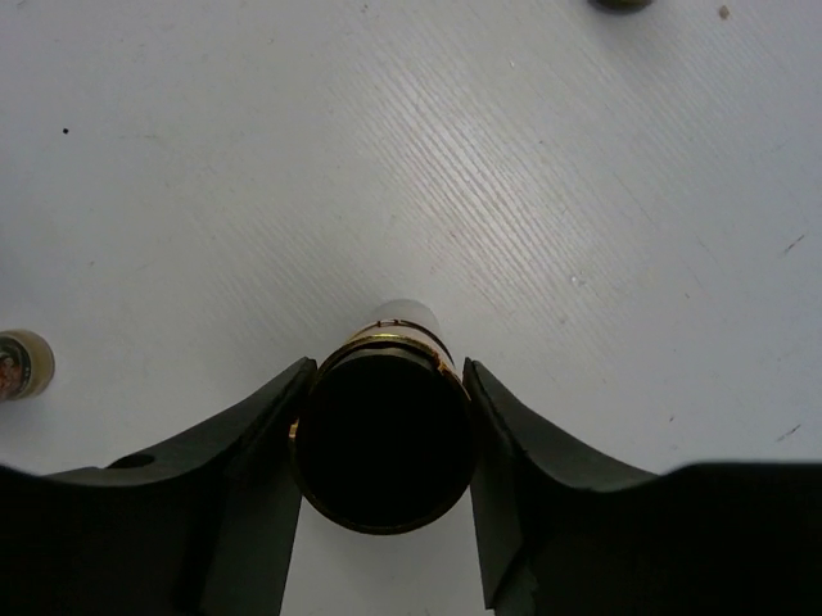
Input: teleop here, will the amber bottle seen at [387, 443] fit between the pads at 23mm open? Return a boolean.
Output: False
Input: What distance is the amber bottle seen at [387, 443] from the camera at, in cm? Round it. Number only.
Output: 11
